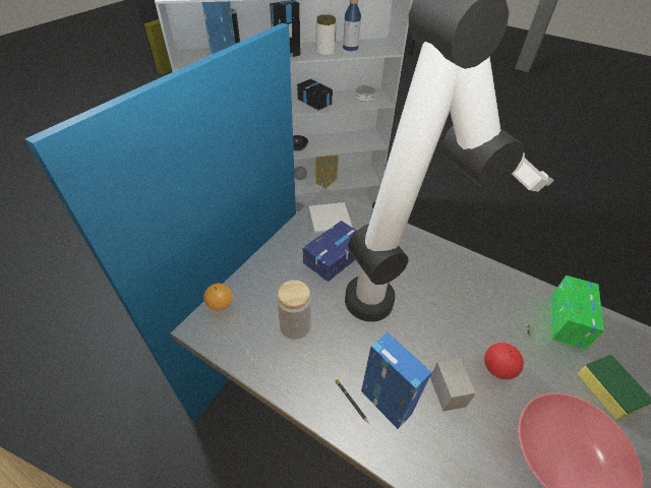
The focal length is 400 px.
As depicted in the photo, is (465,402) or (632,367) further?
(632,367)

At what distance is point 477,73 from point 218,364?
68.1 cm

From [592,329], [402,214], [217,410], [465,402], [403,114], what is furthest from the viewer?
[217,410]

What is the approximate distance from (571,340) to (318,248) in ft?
1.89

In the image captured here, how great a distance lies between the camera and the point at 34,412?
1.38 meters

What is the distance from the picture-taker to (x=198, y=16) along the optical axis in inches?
56.13

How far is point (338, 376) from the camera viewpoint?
78.9 cm

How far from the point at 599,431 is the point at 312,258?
640 mm

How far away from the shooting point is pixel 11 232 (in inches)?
77.18

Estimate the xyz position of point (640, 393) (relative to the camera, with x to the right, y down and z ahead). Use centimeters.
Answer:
(58.2, 27.7, 73.9)

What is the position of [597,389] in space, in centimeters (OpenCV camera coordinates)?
(52.2, 28.0, 76.7)

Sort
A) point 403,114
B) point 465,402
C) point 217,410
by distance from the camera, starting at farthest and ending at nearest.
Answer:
point 217,410 > point 465,402 > point 403,114

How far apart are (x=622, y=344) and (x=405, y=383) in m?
0.57

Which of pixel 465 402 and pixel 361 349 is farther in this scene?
pixel 361 349

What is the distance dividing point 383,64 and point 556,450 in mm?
1513

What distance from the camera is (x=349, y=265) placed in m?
0.99

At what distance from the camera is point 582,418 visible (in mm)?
723

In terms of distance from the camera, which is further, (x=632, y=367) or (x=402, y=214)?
(x=632, y=367)

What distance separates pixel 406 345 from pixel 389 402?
0.560ft

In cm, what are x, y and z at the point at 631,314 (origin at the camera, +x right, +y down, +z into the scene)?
(131.4, 30.4, 171.9)

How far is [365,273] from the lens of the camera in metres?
0.80

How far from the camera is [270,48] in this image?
91.9 centimetres

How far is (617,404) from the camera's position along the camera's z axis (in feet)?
2.40
